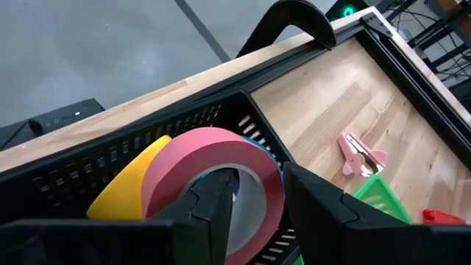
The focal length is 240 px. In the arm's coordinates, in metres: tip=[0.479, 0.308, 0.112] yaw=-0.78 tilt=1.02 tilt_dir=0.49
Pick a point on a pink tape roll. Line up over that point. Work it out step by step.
Pink tape roll: pixel (213, 149)
Going straight down, the gripper lands at: (259, 176)
Gap right in the image ~ -0.028 m
Gap up in the image ~ -0.001 m
Image right, in the arm's axes = (cos(yaw), sin(yaw)) = (cos(-0.78), sin(-0.78)) = (0.711, -0.703)
Image up, in the arm's axes = (-sin(yaw), cos(yaw)) = (0.703, 0.711)
Move = gap right * image right + gap up * image up = -0.028 * (0.711, -0.703) + (-0.001) * (0.703, 0.711) = (-0.021, 0.019) m
Goal = tip + move = (0.479, 0.308) + (-0.021, 0.019) = (0.458, 0.327) m
Distance to move = sqrt((-0.021)**2 + 0.019**2) = 0.028 m
Lined up before moving (within 0.02 m)? 0.028 >= 0.02, so no
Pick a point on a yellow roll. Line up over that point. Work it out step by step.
Yellow roll: pixel (129, 183)
Going straight down, the gripper lands at: (259, 176)
Gap right in the image ~ -0.054 m
Gap up in the image ~ 0.000 m
Image right, in the arm's axes = (cos(yaw), sin(yaw)) = (cos(-0.78), sin(-0.78)) = (0.711, -0.703)
Image up, in the arm's axes = (-sin(yaw), cos(yaw)) = (0.703, 0.711)
Move = gap right * image right + gap up * image up = -0.054 * (0.711, -0.703) + 0.000 * (0.703, 0.711) = (-0.038, 0.038) m
Goal = tip + move = (0.479, 0.308) + (-0.038, 0.038) = (0.441, 0.346) m
Distance to move = sqrt((-0.038)**2 + 0.038**2) = 0.054 m
Lined up before moving (within 0.02 m)? 0.054 >= 0.02, so no
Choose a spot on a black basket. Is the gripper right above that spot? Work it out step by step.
Black basket: pixel (110, 159)
Going straight down, the gripper lands at: (259, 176)
Gap right in the image ~ -0.067 m
Gap up in the image ~ 0.017 m
Image right, in the arm's axes = (cos(yaw), sin(yaw)) = (cos(-0.78), sin(-0.78)) = (0.711, -0.703)
Image up, in the arm's axes = (-sin(yaw), cos(yaw)) = (0.703, 0.711)
Move = gap right * image right + gap up * image up = -0.067 * (0.711, -0.703) + 0.017 * (0.703, 0.711) = (-0.036, 0.059) m
Goal = tip + move = (0.479, 0.308) + (-0.036, 0.059) = (0.443, 0.367) m
Distance to move = sqrt((-0.036)**2 + 0.059**2) = 0.069 m
Lined up (within 0.02 m)? 0.069 >= 0.02, so no
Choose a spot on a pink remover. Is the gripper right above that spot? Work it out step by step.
Pink remover: pixel (361, 154)
Going straight down, the gripper lands at: (259, 176)
Gap right in the image ~ 0.170 m
Gap up in the image ~ 0.087 m
Image right, in the arm's axes = (cos(yaw), sin(yaw)) = (cos(-0.78), sin(-0.78)) = (0.711, -0.703)
Image up, in the arm's axes = (-sin(yaw), cos(yaw)) = (0.703, 0.711)
Move = gap right * image right + gap up * image up = 0.170 * (0.711, -0.703) + 0.087 * (0.703, 0.711) = (0.182, -0.058) m
Goal = tip + move = (0.479, 0.308) + (0.182, -0.058) = (0.661, 0.250) m
Distance to move = sqrt(0.182**2 + (-0.058)**2) = 0.191 m
Lined up (within 0.02 m)? 0.191 >= 0.02, so no
